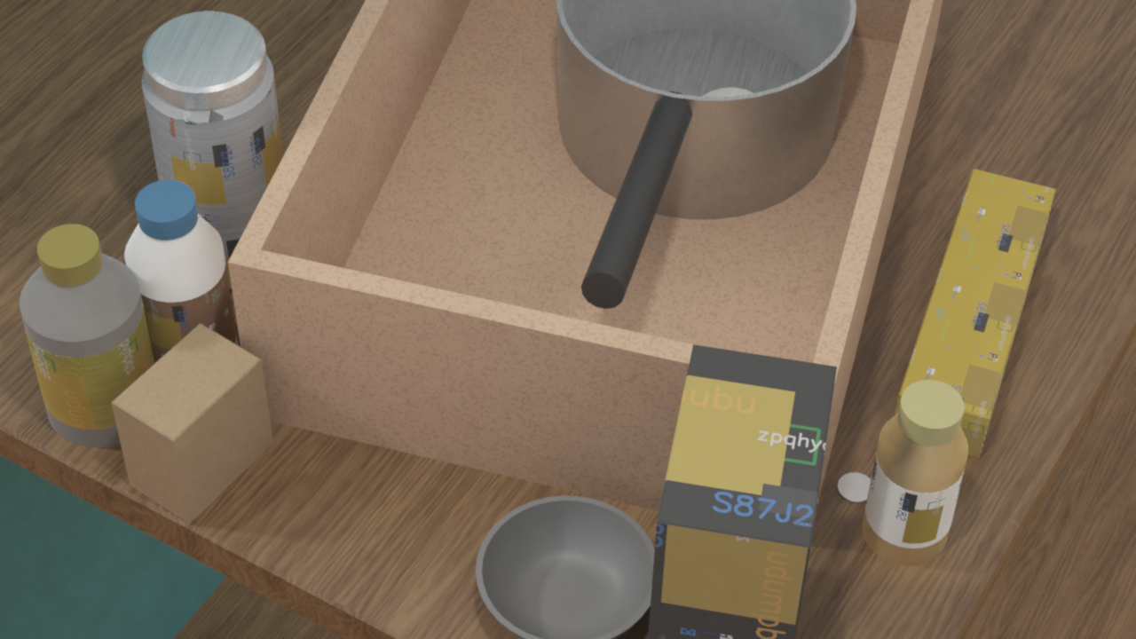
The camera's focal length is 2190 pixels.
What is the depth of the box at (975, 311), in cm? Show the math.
True size ≈ 4.8 cm
Opposite edges: (930, 298), (1017, 323)
Size in the image = √((1017 − 930)² + (323 − 298)²) = 91 px
Distance = focal length × true size ÷ size in the image = 2190 × 4.8 ÷ 91 = 115.5 cm
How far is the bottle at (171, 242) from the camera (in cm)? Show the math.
True size ≈ 8.1 cm
Opposite edges: (157, 181), (191, 330)
Size in the image = √((191 − 157)² + (330 − 181)²) = 153 px
Distance = focal length × true size ÷ size in the image = 2190 × 8.1 ÷ 153 = 115.9 cm
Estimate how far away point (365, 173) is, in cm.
122.8
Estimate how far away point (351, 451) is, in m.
1.145
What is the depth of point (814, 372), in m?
0.973
